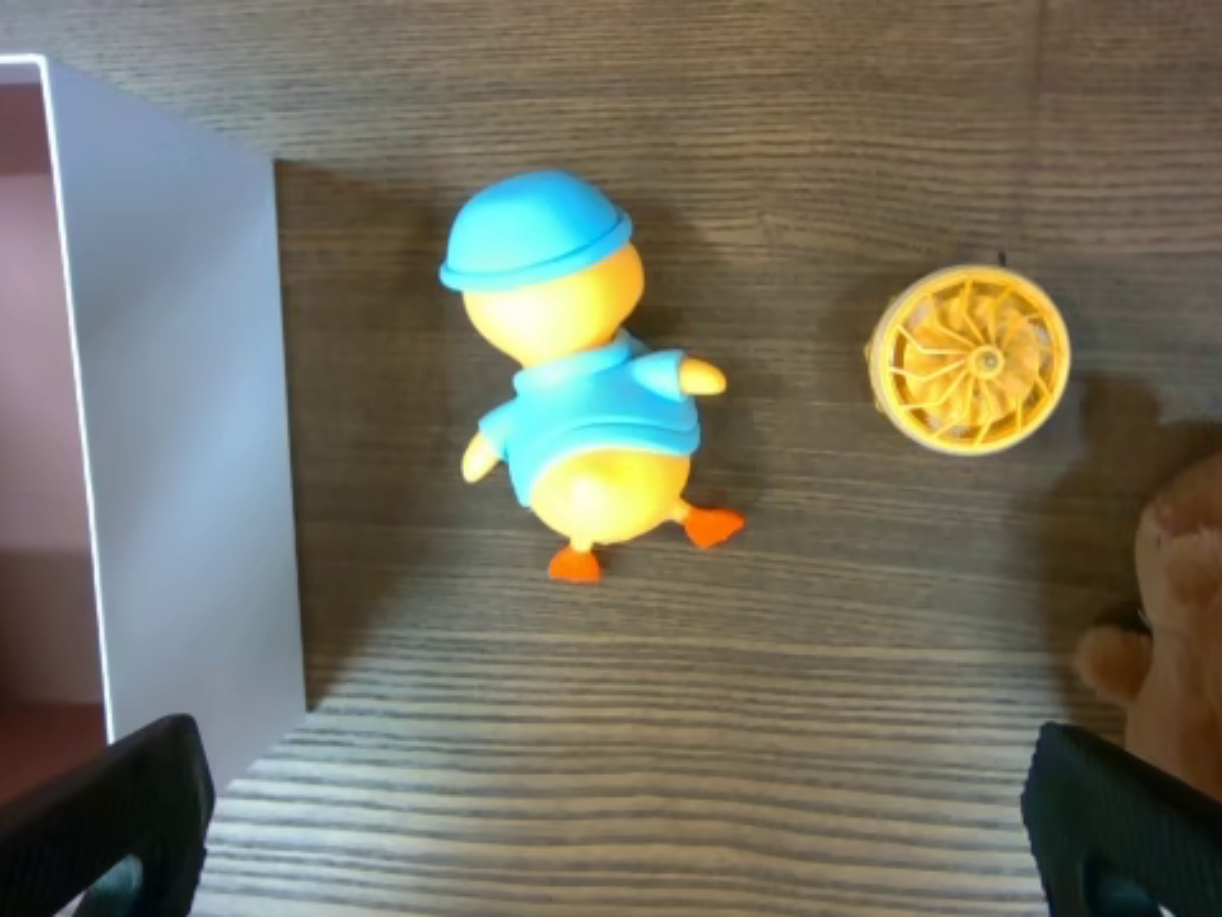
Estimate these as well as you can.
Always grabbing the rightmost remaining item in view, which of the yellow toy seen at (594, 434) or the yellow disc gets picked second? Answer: the yellow toy
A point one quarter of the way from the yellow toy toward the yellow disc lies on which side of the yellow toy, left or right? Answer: right
